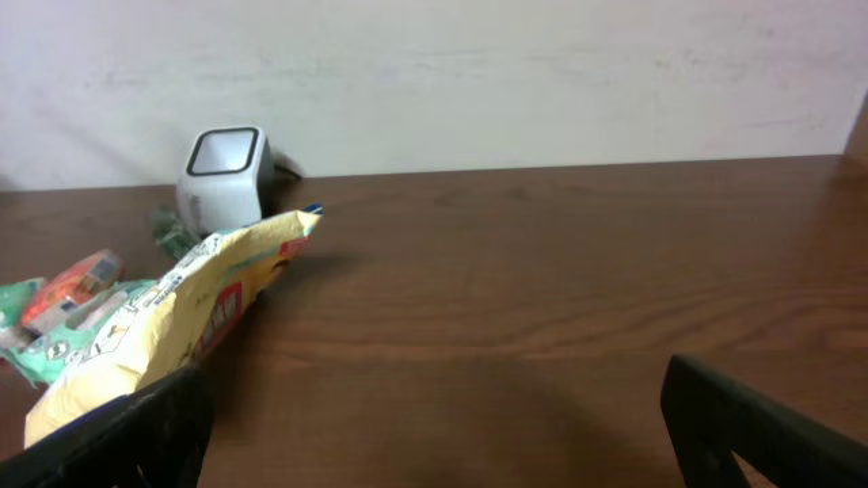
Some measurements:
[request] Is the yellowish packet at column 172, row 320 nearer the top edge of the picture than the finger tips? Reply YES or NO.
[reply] YES
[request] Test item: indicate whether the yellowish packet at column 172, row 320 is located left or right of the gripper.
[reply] Left
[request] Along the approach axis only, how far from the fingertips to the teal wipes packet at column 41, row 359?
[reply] 160 mm
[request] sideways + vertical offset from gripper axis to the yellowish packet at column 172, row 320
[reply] Left: 147 mm; down: 72 mm
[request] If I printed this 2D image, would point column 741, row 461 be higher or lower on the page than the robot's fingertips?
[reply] Lower
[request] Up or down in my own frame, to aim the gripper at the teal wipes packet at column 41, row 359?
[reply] Down
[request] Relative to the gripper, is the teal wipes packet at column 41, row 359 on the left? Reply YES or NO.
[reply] YES
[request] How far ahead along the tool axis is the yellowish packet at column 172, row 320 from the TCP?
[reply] 134 mm
